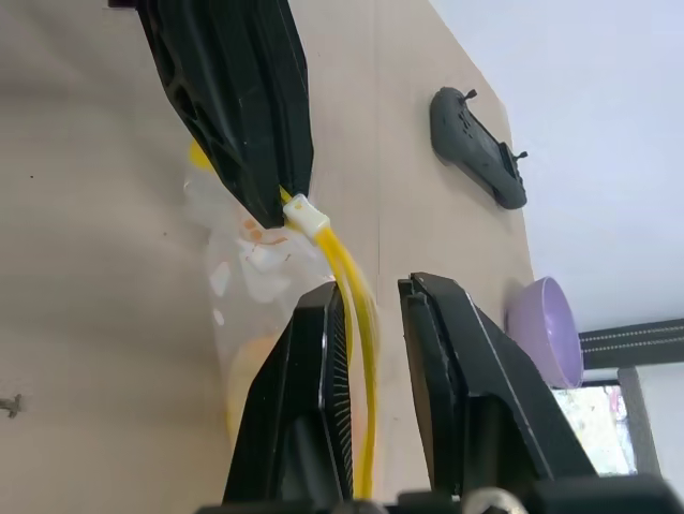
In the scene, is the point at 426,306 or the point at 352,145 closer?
the point at 426,306

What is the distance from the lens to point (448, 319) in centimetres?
7.1

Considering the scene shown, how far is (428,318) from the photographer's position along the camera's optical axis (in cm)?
7.3

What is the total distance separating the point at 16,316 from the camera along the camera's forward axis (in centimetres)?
14.5

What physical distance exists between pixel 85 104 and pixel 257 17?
0.403 ft

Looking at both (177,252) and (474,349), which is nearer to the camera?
(474,349)

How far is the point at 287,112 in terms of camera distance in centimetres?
10.4

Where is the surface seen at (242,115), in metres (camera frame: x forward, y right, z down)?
(0.098, -0.023, -0.033)

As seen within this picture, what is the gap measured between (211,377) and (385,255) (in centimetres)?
17.2

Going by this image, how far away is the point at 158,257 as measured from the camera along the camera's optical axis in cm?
19.0

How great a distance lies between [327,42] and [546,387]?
1.121 ft

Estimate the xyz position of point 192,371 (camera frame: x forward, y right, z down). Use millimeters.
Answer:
(190, -68, 52)

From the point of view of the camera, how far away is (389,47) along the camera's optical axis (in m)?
0.43

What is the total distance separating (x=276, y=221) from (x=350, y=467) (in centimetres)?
6.2

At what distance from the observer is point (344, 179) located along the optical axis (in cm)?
31.0

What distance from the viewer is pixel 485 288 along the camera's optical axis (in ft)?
1.56

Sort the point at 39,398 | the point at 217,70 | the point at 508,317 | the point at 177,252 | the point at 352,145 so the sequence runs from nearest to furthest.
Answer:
the point at 217,70 < the point at 39,398 < the point at 177,252 < the point at 352,145 < the point at 508,317

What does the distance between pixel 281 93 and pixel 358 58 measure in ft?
1.00

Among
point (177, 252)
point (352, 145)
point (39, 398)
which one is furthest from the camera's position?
point (352, 145)

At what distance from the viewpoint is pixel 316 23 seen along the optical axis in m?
0.33

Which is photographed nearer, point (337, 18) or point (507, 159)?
point (337, 18)

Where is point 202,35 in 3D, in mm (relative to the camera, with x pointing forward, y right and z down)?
(95, -32, -50)

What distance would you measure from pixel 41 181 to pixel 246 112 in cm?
11.2
